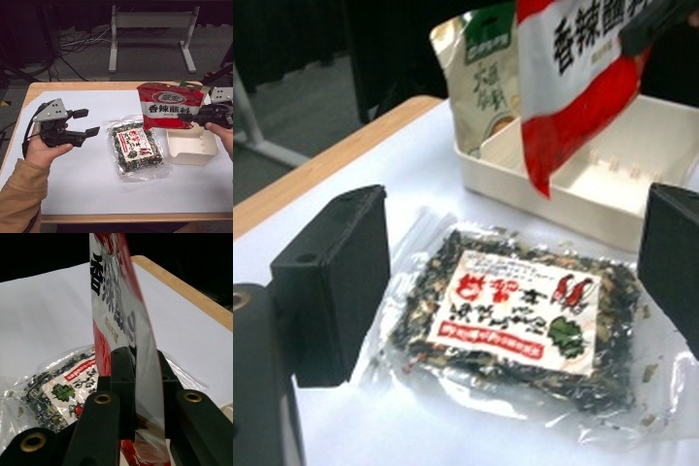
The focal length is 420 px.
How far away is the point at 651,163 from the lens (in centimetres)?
45.2

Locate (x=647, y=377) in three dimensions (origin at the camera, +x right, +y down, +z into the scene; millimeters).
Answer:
(124, 99, 281)

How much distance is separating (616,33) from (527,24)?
9.6 centimetres

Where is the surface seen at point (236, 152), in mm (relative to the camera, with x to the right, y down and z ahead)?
(-975, -343, 1840)

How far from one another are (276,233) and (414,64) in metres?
1.144

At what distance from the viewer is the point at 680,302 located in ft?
0.300

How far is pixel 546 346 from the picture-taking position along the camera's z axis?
299 millimetres

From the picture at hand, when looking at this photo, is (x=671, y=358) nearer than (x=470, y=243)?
Yes

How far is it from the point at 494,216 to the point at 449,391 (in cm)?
19.4

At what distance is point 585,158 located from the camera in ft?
1.620

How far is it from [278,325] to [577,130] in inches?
9.65

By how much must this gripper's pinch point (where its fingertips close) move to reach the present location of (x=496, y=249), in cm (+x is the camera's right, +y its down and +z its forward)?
(1.7, 1.9, 27.1)

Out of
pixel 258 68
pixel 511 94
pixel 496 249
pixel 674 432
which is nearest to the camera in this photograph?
pixel 674 432

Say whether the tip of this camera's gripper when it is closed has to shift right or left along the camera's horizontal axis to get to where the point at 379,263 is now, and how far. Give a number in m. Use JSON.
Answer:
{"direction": "left", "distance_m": 0.031}

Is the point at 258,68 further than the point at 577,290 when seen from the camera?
Yes

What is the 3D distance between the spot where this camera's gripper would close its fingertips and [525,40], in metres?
0.145

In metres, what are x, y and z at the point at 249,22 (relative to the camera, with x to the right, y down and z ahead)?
(-1.065, -1.040, 2.129)

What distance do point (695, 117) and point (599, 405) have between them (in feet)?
0.968

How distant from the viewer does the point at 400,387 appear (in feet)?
0.978

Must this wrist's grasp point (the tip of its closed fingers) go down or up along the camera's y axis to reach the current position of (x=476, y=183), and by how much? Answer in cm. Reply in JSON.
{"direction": "up", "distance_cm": 4.8}

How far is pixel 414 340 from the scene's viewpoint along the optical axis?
311 mm

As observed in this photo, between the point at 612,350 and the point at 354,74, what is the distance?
1.406m

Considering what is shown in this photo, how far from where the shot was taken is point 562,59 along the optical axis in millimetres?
236

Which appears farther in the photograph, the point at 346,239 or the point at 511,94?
the point at 511,94

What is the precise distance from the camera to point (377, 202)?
0.334 feet

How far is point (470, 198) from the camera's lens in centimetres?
45.8

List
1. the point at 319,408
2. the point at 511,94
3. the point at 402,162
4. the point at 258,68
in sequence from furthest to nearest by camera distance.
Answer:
the point at 258,68
the point at 402,162
the point at 511,94
the point at 319,408
